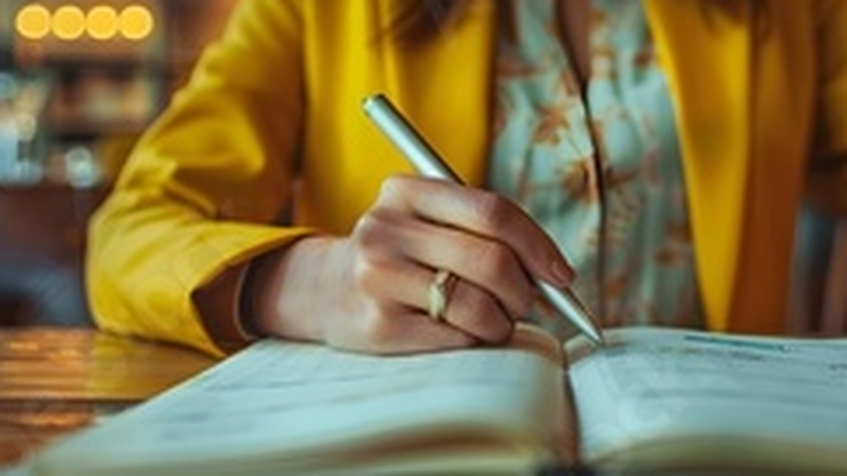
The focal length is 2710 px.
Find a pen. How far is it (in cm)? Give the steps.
Position in the image: (442, 169)
Endpoints: (369, 99), (603, 341)
Span in pixels = sqrt((603 - 369)^2 + (341 - 99)^2) = 337 px
Physical span: about 13.3 cm
Depth = focal length * physical span / span in pixels = 2710 * 13.3 / 337 = 107.0 cm
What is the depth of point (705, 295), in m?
1.381
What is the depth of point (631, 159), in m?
1.369
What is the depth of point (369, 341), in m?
0.999
